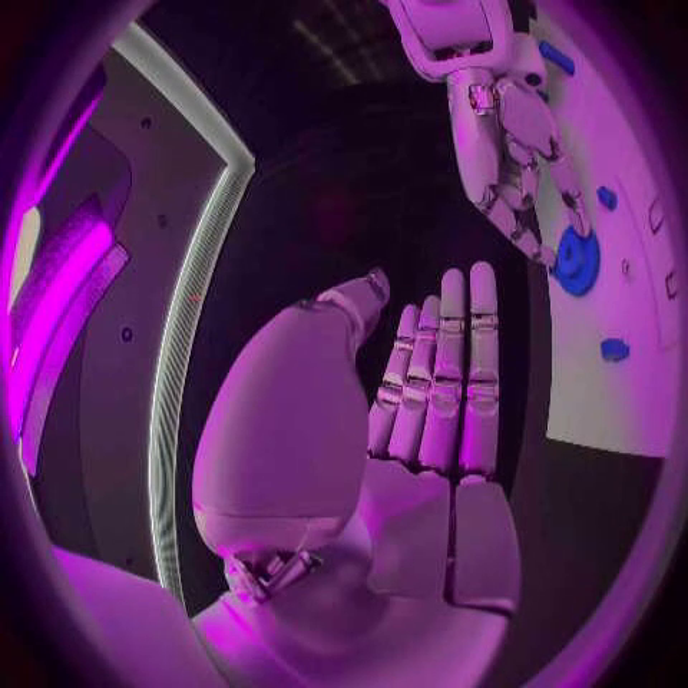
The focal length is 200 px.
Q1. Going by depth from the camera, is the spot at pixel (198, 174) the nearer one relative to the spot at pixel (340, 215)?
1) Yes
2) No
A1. 2)

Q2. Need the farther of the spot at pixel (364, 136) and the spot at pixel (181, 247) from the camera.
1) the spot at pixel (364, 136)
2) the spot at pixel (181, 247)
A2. 2)

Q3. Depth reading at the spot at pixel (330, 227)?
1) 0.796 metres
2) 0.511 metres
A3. 1)

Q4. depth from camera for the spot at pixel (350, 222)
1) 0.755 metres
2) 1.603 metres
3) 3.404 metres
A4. 1)

